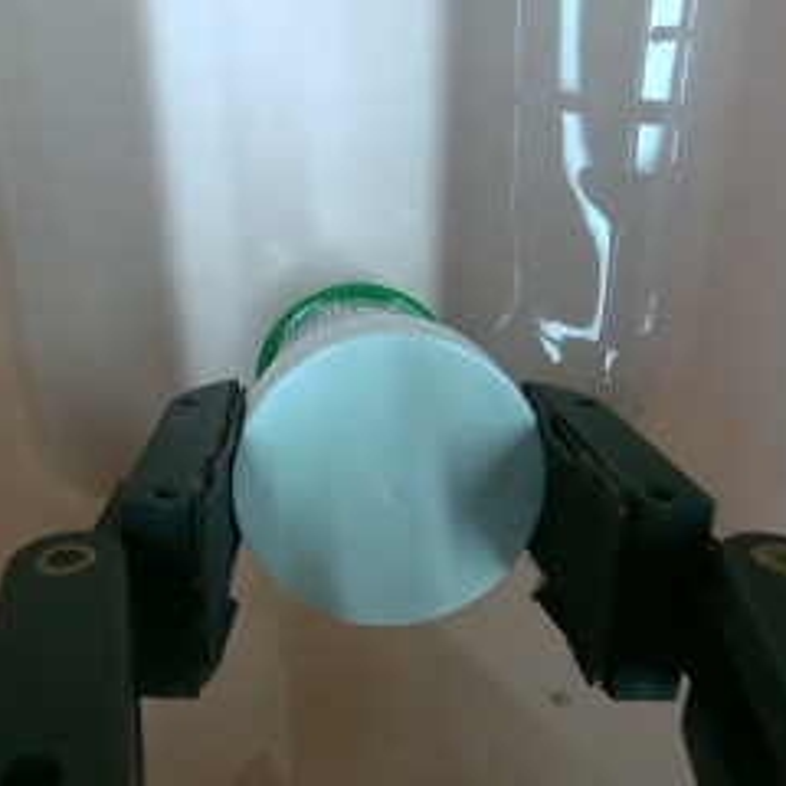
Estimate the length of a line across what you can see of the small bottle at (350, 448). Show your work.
Actual span ≈ 3.6 cm
Endpoints: (248, 414), (537, 511)
Apparent span = √((537 - 248)² + (511 - 414)²) = 305 px
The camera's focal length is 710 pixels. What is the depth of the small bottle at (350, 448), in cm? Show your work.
Distance from the camera = focal length · actual span / apparent span = 710 · 3.6 / 305 = 8.4 cm
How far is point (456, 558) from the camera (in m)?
0.08
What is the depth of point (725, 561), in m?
0.06
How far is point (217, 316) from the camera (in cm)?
15.3
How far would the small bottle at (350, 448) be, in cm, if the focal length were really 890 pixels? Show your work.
Distance from the camera = focal length · actual span / apparent span = 890 · 3.6 / 305 = 10.5 cm
